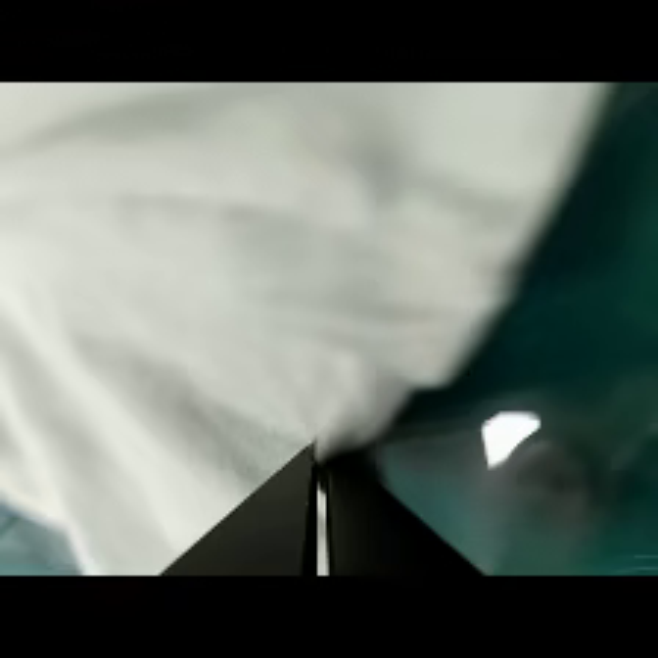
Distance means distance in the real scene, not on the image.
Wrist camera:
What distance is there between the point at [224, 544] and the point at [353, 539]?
approx. 3 centimeters

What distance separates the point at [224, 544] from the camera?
approx. 11 centimeters

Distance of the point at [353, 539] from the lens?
approx. 13 centimeters

